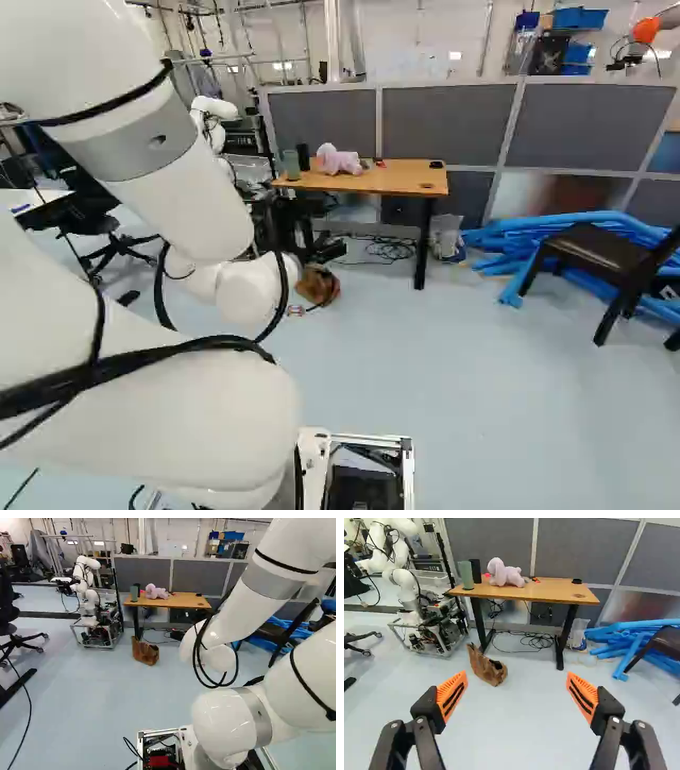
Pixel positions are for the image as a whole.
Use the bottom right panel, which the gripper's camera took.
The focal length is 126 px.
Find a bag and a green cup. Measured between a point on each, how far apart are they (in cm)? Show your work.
Bag: pixel (487, 667), depth ≈ 102.5 cm
Green cup: pixel (465, 575), depth ≈ 87.2 cm
Gap across the image ≈ 67.8 cm
Depth gap = 102.5 − 87.2 = 15.3 cm
Distance = √(gap across the image² + depth gap²) = √(67.8² + 15.3²) = 69.5 cm
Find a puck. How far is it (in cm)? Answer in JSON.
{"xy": [576, 581], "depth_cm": 110.4}
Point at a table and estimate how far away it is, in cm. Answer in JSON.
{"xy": [554, 594], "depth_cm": 89.5}
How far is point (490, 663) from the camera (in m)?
0.971
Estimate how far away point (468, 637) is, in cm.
165.4
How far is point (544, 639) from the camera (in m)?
1.661
